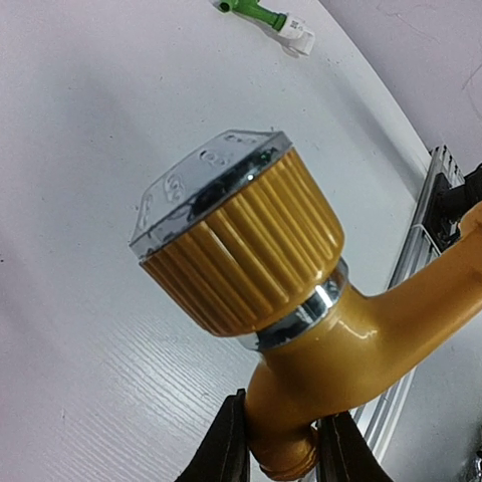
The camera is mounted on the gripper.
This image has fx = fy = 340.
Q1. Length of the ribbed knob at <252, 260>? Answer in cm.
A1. Around 3.5cm, longest side.

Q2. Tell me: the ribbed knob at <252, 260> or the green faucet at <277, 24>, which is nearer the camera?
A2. The ribbed knob is in front.

